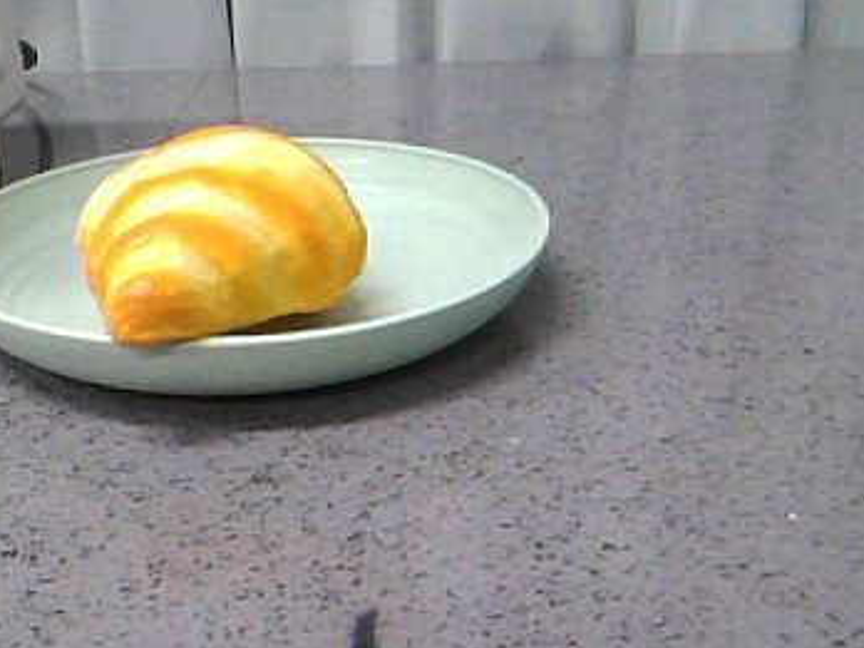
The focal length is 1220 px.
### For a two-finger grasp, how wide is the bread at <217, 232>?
About 8 centimetres across.

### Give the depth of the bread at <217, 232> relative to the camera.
Its depth is about 32 centimetres.

